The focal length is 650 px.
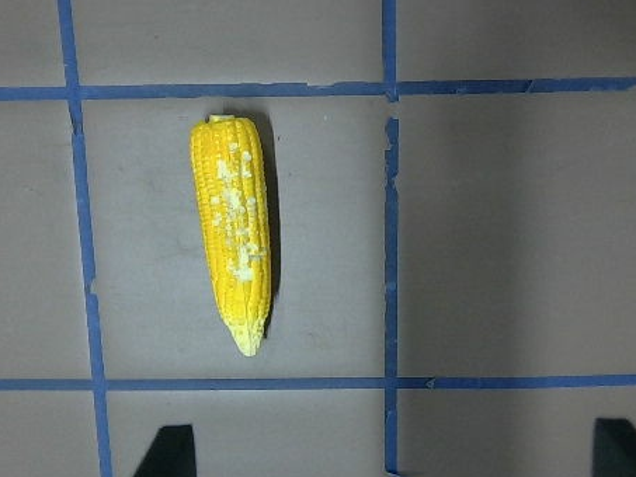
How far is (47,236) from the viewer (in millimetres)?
515

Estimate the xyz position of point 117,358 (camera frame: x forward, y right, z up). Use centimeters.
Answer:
(53.9, -16.2, -9.7)

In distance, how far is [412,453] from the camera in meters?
0.549

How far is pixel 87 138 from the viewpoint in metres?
0.495

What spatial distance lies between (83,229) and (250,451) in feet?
0.746

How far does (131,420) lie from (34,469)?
0.097 m

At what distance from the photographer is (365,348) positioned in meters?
0.528

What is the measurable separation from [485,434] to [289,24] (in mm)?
362

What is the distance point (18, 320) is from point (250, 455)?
218 mm

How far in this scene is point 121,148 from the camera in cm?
49.6

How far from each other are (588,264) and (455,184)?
0.123 meters

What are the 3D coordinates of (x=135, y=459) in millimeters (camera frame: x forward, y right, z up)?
(561, -153, -185)

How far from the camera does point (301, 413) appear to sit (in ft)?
1.785

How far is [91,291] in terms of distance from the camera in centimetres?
52.5

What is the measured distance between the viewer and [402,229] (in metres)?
0.502

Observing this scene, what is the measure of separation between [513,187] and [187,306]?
27.1 cm

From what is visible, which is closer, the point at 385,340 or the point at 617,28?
the point at 617,28

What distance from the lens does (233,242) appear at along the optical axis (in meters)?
0.464

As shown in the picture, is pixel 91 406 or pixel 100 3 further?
pixel 91 406

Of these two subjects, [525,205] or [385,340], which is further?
[385,340]

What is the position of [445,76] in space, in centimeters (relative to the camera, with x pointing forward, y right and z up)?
(47.2, 9.4, 12.0)
